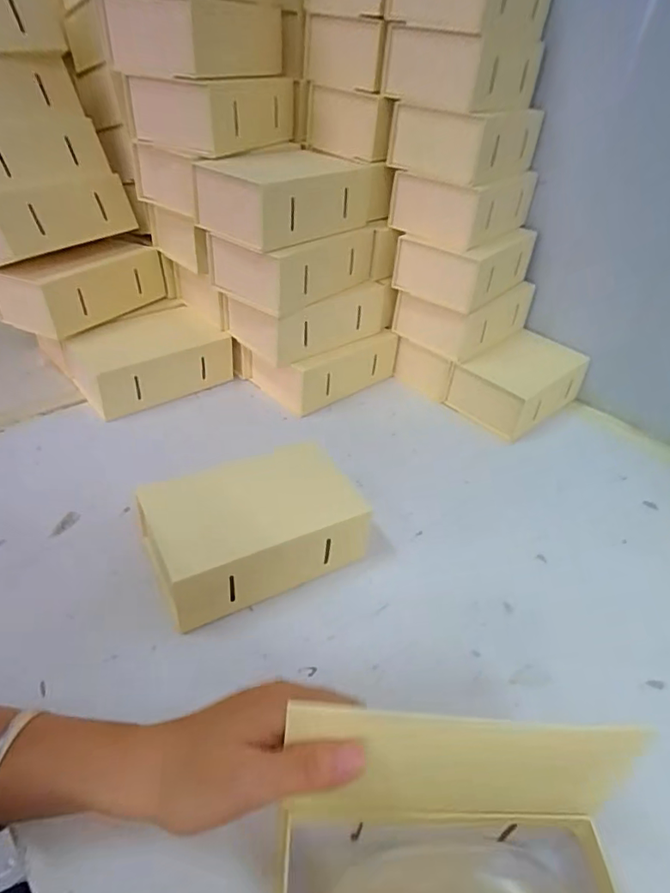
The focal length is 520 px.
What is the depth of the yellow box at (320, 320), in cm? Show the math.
Edges: (230, 335), (391, 318)
Real span ≈ 19.1 cm
Apparent span = √((391 - 230)² + (335 - 318)²) = 162 px
Distance = focal length × real span / apparent span = 520 × 19.1 / 162 = 61.3 cm
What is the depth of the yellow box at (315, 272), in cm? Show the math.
Edges: (213, 279), (393, 267)
Real span ≈ 20.1 cm
Apparent span = √((393 - 213)² + (279 - 267)²) = 180 px
Distance = focal length × real span / apparent span = 520 × 20.1 / 180 = 58.1 cm
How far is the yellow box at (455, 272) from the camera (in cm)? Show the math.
Edges: (392, 277), (528, 268)
Real span ≈ 16.4 cm
Apparent span = √((528 - 392)² + (277 - 268)²) = 136 px
Distance = focal length × real span / apparent span = 520 × 16.4 / 136 = 62.7 cm
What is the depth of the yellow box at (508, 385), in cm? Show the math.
Edges: (445, 403), (588, 359)
Real span ≈ 18.6 cm
Apparent span = √((588 - 445)² + (403 - 359)²) = 150 px
Distance = focal length × real span / apparent span = 520 × 18.6 / 150 = 64.5 cm
